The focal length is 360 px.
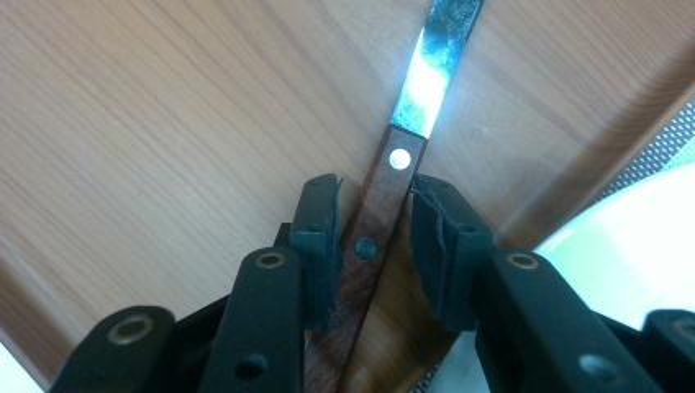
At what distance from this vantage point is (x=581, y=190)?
4.18 inches

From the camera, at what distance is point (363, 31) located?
0.12 metres

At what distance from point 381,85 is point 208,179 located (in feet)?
0.20

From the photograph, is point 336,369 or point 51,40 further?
point 51,40

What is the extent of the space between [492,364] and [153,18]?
136 millimetres

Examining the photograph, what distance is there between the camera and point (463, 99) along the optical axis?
4.45 inches

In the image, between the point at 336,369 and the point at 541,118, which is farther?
the point at 541,118

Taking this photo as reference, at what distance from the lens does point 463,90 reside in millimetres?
113

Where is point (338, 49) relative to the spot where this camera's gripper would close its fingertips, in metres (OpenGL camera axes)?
(-0.012, 0.054, -0.002)

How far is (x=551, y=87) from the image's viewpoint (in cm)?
11.3

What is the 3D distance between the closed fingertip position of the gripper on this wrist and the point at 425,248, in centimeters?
3.0

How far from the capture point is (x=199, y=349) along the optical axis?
2.50 inches

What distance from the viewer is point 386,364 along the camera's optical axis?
10.7cm

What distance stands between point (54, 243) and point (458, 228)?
0.12 m

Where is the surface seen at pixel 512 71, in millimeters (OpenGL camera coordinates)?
(53, 40, -114)

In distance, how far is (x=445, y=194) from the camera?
0.08 meters

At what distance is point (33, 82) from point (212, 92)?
5.8 centimetres

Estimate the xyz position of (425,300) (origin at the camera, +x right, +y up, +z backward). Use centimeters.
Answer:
(2.4, -3.2, -10.9)

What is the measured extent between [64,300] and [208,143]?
2.58 inches

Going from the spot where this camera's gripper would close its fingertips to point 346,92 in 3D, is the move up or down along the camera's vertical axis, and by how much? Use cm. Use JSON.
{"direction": "up", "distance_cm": 4.0}

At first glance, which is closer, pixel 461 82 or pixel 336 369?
pixel 336 369

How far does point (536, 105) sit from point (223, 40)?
0.338 ft

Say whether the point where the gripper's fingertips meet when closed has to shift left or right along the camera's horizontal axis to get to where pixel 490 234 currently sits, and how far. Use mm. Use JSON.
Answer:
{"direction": "right", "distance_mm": 19}

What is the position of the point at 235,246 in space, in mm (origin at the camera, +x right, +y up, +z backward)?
(-34, -16, -110)

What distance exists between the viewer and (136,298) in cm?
10.9
